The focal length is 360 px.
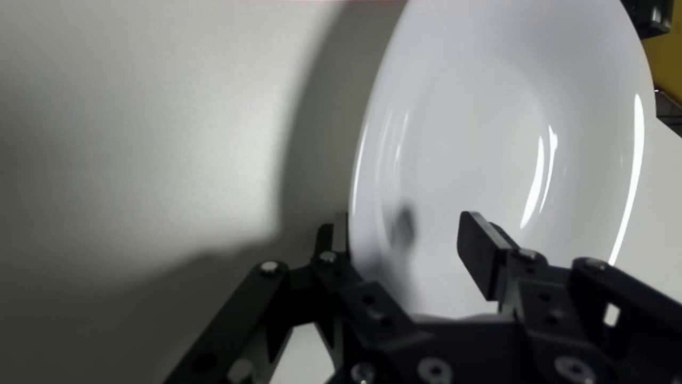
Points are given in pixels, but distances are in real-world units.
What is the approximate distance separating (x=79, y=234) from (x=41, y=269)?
0.049 ft

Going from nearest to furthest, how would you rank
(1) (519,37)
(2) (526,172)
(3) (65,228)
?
(3) (65,228), (1) (519,37), (2) (526,172)

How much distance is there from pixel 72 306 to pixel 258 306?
7.1cm

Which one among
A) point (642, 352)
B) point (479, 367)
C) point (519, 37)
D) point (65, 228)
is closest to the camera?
point (479, 367)

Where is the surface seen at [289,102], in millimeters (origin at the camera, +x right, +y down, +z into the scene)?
(-19, -37, 151)

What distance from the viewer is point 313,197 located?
161mm

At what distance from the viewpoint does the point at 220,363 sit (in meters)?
0.08

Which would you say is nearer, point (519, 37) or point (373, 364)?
point (373, 364)

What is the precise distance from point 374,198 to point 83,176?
4.06 inches

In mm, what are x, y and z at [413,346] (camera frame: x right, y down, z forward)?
(16, 32, 76)

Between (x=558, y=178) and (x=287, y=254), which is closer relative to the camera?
(x=287, y=254)

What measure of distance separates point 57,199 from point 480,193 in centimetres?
19.8

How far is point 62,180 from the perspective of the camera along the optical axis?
0.12 meters

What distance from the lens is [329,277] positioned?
0.11 meters

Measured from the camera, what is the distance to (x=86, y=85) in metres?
0.12

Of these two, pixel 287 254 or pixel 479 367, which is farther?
pixel 287 254

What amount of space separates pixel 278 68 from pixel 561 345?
0.13m

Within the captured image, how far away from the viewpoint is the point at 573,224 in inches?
9.10

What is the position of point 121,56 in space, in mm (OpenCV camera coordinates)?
(-71, -45, 121)

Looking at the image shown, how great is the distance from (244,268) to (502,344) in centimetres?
10.0

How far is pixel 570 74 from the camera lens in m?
0.21

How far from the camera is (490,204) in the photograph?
217 millimetres

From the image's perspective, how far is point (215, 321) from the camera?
9.2cm
